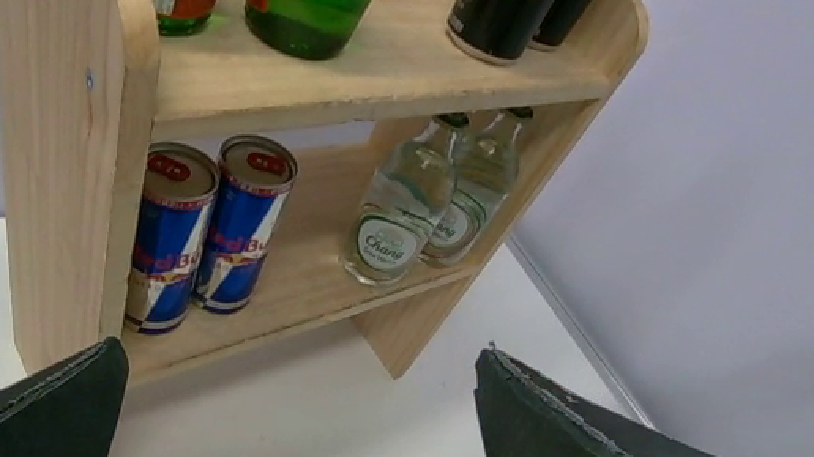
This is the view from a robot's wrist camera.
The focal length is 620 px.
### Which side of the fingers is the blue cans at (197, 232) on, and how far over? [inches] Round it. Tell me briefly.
About 3 inches left.

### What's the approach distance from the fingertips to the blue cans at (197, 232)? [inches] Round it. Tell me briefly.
The blue cans at (197, 232) is 7 inches ahead.

